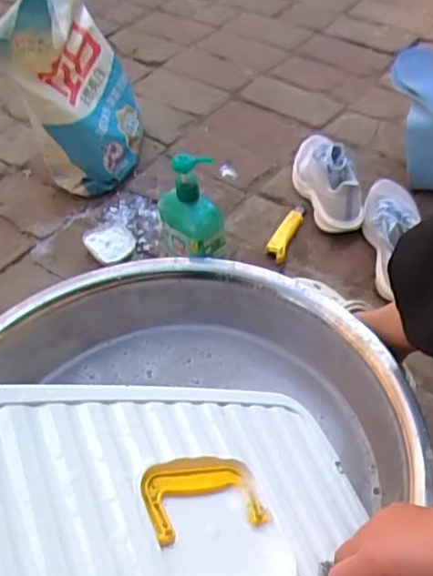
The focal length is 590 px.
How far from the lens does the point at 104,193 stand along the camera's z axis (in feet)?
4.121

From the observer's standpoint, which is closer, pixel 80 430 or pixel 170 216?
pixel 80 430

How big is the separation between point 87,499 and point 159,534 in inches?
2.40

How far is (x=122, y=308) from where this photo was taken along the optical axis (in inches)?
35.55

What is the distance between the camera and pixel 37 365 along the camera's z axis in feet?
2.856

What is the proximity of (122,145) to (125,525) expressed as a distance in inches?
37.57

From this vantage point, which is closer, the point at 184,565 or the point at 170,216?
the point at 184,565

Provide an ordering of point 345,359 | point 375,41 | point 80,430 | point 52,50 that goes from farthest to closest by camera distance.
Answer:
point 375,41
point 52,50
point 345,359
point 80,430

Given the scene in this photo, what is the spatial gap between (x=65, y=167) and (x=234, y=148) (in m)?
0.364

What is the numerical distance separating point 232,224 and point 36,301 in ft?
1.452

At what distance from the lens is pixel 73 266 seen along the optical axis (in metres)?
1.150

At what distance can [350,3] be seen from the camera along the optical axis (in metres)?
1.751

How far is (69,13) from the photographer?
1.228 meters

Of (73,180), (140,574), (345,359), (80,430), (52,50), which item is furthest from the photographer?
(73,180)

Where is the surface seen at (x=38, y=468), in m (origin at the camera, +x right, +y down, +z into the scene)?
(-0.121, 0.124, 0.404)

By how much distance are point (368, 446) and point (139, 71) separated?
1208mm

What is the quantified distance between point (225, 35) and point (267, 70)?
23.0 cm

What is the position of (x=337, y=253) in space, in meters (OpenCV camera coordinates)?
(0.221, -0.062, 1.075)

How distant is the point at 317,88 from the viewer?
4.773ft

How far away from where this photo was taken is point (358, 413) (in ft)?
2.516

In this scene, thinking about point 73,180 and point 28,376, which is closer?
point 28,376

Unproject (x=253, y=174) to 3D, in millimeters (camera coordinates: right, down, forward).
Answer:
(80, -237, 1272)

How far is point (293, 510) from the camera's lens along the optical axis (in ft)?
1.692
